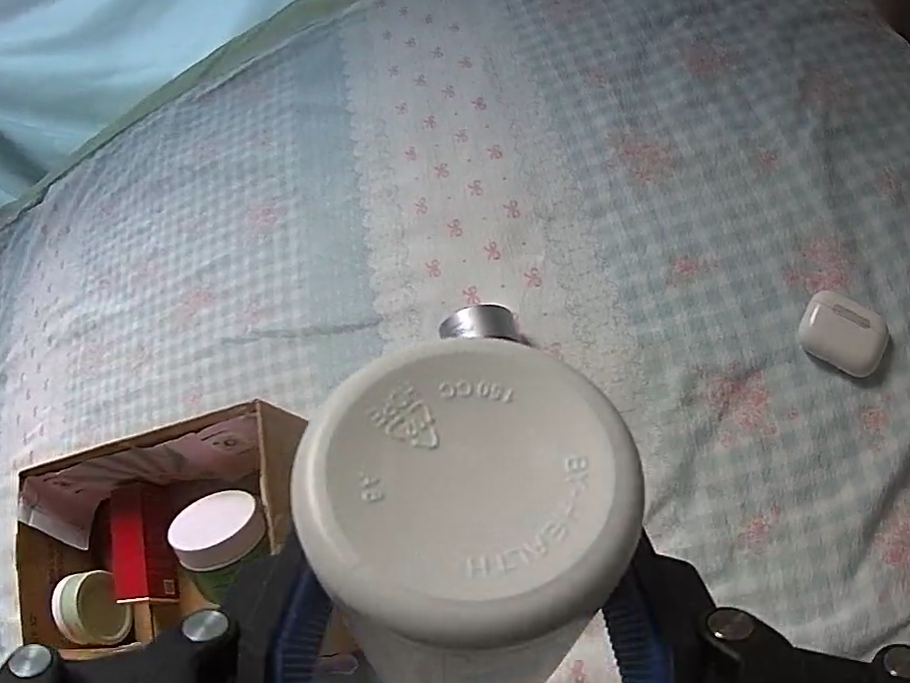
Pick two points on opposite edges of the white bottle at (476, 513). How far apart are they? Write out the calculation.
Physical size: about 4.9 cm
Edge pixels: (334, 604), (623, 420)
Apparent size = sqrt((623 - 334)^2 + (604 - 420)^2) = 343 px
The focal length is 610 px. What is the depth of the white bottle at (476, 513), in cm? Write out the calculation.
Depth = focal length * physical size / apparent size = 610 * 4.9 / 343 = 8.7 cm
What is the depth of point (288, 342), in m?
0.505
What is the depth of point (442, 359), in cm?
9.2
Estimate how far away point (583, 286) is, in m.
0.424
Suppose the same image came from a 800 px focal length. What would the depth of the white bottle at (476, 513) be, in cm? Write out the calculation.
Depth = focal length * physical size / apparent size = 800 * 4.9 / 343 = 11.4 cm
